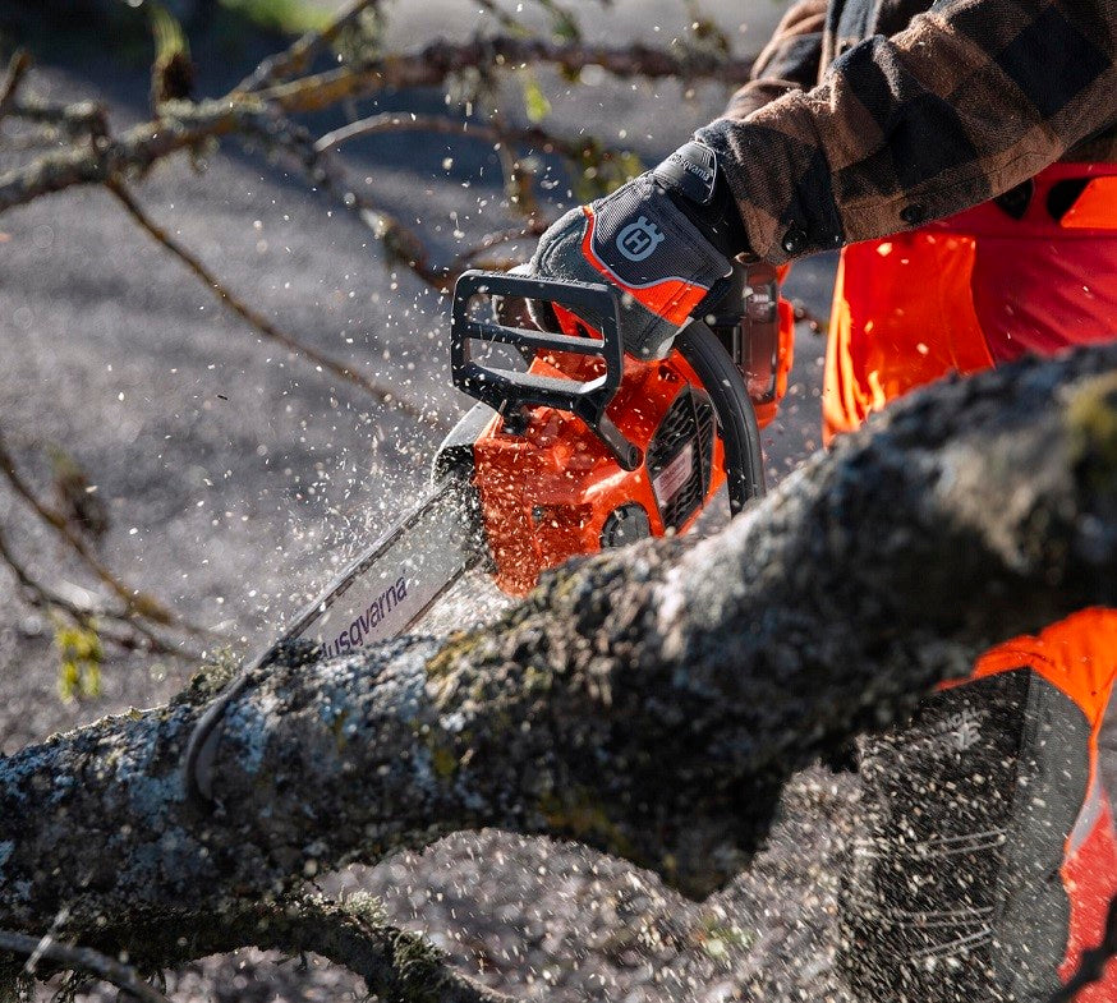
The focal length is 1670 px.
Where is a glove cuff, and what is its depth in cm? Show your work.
Location: (704, 197)
Edge pixels: (675, 151), (749, 257)
Apparent size = √((749 - 675)² + (257 - 151)²) = 129 px
Physical size ≈ 8.4 cm
Depth = focal length × physical size / apparent size = 1670 × 8.4 / 129 = 108.7 cm
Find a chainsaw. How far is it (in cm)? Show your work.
Location: (555, 454)
Edge pixels: (187, 755), (785, 300)
Apparent size = √((785 - 187)² + (755 - 300)²) = 751 px
Physical size ≈ 52.0 cm
Depth = focal length × physical size / apparent size = 1670 × 52.0 / 751 = 115.6 cm
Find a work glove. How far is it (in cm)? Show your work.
Location: (651, 247)
Edge pixels: (538, 323), (730, 193)
Apparent size = √((730 - 538)² + (323 - 193)²) = 232 px
Physical size ≈ 15.1 cm
Depth = focal length × physical size / apparent size = 1670 × 15.1 / 232 = 108.7 cm
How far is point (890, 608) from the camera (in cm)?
74.0
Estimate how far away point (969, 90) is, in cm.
103.7
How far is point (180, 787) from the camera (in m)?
0.938
